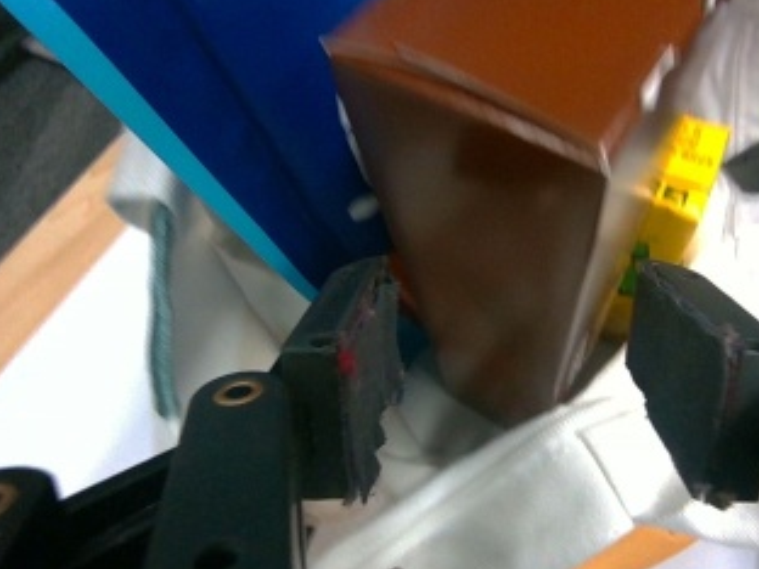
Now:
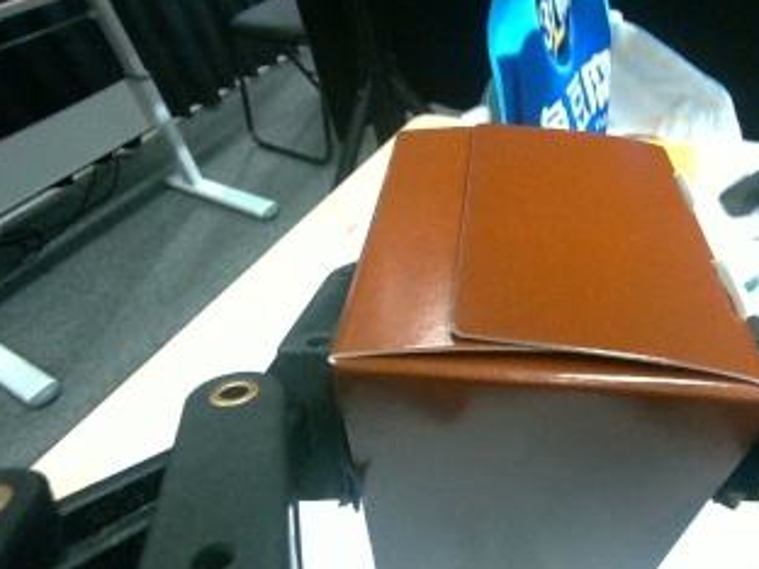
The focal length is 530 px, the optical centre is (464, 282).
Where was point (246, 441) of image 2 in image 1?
on the gripper
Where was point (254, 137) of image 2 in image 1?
out of view
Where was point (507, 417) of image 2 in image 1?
moved
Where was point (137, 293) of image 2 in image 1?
[7, 202]
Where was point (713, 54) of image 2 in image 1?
out of view
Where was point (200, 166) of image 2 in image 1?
hidden
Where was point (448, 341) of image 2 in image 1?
moved
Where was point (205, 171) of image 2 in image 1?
hidden
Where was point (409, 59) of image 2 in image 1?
out of view
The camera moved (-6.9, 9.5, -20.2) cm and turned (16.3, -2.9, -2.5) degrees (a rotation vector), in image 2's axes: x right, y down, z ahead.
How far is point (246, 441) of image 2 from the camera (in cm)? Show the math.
In image 1: it moves with the camera, so can't triangulate
Estimated depth ≈ 6.2 cm
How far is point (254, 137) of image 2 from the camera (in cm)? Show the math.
In image 1: out of view, so can't triangulate
Estimated depth ≈ 198.3 cm
